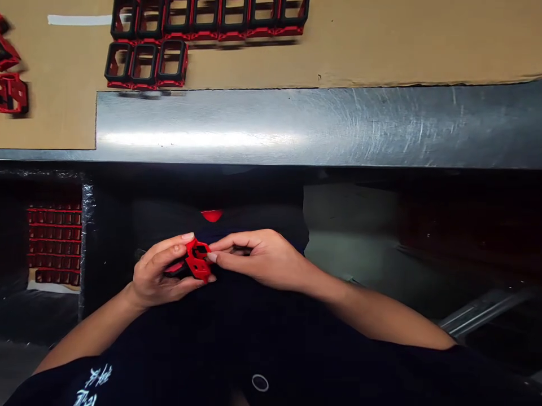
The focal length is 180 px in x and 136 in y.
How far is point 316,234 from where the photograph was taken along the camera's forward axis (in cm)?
127.9

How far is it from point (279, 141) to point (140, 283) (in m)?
0.28

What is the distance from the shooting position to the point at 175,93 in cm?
19.6

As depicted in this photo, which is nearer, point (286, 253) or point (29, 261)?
point (286, 253)

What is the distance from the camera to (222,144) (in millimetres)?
223

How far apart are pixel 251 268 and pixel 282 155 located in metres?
0.18

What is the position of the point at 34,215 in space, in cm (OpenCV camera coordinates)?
(-72.7, 5.9, 33.3)

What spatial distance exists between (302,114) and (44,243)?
0.82 m

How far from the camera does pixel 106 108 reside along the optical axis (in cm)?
16.7

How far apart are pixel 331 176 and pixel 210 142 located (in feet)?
3.38

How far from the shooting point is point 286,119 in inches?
9.61

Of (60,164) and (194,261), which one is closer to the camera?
(194,261)

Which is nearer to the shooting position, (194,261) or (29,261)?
(194,261)

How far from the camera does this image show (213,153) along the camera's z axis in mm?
221

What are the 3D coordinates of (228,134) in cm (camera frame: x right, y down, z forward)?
(-5.0, -11.5, 22.3)

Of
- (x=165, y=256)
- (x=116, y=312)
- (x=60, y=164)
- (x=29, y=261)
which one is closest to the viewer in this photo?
(x=165, y=256)

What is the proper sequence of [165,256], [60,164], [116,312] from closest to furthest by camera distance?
[165,256] → [116,312] → [60,164]

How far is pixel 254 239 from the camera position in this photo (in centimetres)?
21.4

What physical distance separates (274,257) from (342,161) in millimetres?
178

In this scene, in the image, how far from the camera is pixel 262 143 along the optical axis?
0.783ft

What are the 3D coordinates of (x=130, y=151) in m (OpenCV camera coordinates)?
(-0.173, -0.092, 0.183)

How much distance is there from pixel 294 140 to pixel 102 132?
9.86 inches

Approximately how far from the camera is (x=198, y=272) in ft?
0.62
